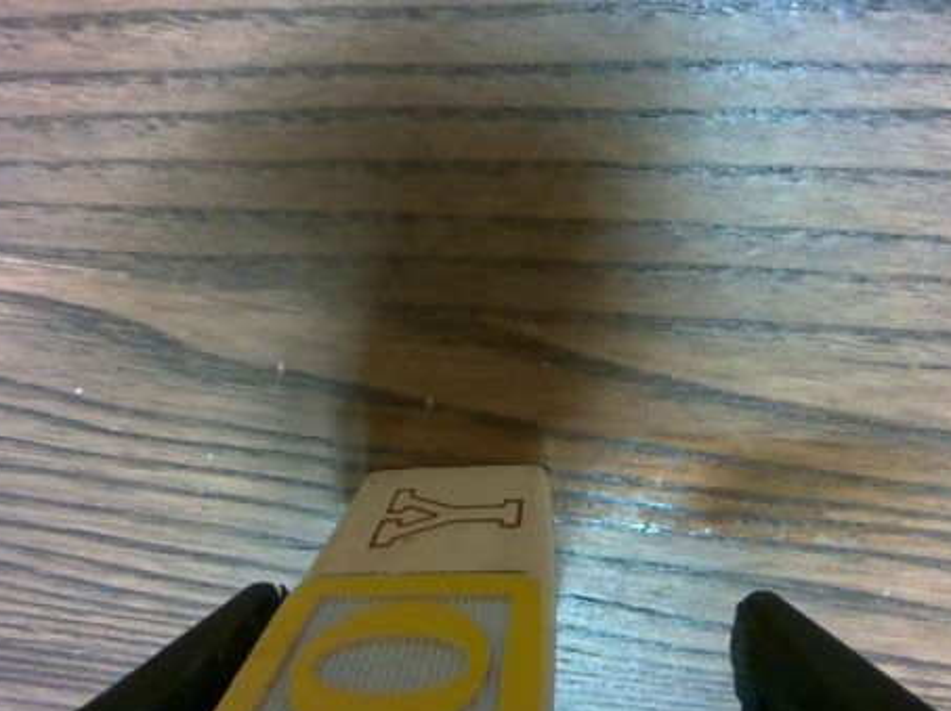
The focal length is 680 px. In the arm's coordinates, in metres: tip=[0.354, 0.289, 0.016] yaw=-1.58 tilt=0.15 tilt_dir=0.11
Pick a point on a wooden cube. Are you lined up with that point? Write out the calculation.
Wooden cube: pixel (427, 642)
Spot straight below the gripper: (533, 546)
Error right in the image ≈ -0.010 m
Error up in the image ≈ 0.014 m (as if seen from straight overhead; perspective puts the point's pixel below the landing spot)
Image right, in the arm's axes = (cos(yaw), sin(yaw)) = (cos(-1.58), sin(-1.58)) = (-0.009, -1.000)
Image up, in the arm's axes = (-sin(yaw), cos(yaw)) = (1.000, -0.009)
Move = error right * image right + error up * image up = -0.010 * (-0.009, -1.000) + 0.014 * (1.000, -0.009) = (0.014, 0.010) m
Goal = tip + move = (0.354, 0.289) + (0.014, 0.010) = (0.368, 0.299) m
Distance to move = sqrt(0.014^2 + 0.010^2) = 0.017 m
Lined up (within 0.02 m)? 0.017 < 0.02, so yes
